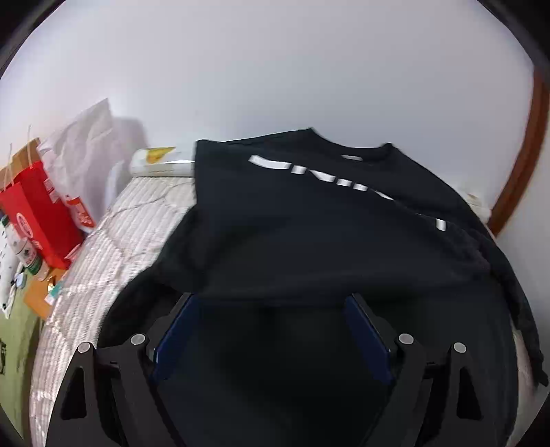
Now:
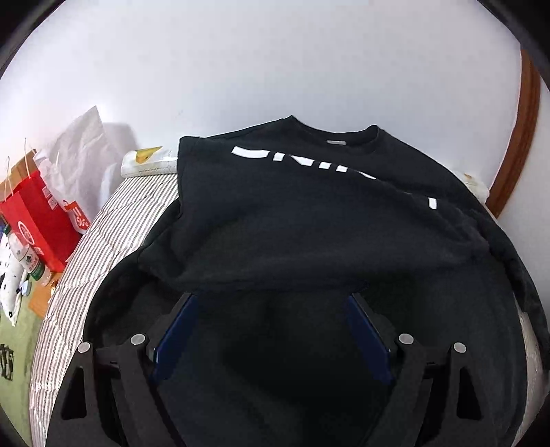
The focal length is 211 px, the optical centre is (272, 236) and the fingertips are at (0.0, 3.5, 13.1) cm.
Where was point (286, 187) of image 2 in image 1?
[305, 202]
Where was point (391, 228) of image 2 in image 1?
[402, 248]
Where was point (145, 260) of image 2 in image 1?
[162, 272]
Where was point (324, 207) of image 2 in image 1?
[341, 224]
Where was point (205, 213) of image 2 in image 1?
[223, 223]
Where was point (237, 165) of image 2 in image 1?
[256, 175]
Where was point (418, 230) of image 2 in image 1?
[425, 250]
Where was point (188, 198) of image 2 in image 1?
[206, 206]
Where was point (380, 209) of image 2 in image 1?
[393, 229]
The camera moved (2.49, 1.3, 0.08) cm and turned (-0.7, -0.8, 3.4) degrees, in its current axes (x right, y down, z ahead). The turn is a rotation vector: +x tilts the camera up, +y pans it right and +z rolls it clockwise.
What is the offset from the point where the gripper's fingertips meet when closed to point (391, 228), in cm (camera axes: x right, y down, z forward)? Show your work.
In image 1: (402, 248)
Lens distortion: too large to triangulate
Depth ~ 23.7 cm
Right of the camera ~ 15.2 cm
Down from the camera ~ -1.0 cm
Offset = (right, down, depth) - fingertips = (15.2, -1.0, 23.7) - (0.0, 3.5, 13.1) = (15.2, -4.5, 10.6) cm
Between the fingers? no
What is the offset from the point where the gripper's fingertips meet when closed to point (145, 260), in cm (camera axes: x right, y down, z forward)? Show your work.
In image 1: (162, 272)
Lens distortion: too large to triangulate
Depth ~ 17.0 cm
Right of the camera ~ -11.8 cm
Down from the camera ~ 2.3 cm
Offset = (right, down, depth) - fingertips = (-11.8, 2.3, 17.0) - (0.0, 3.5, 13.1) = (-11.8, -1.2, 3.9) cm
Between the fingers? no
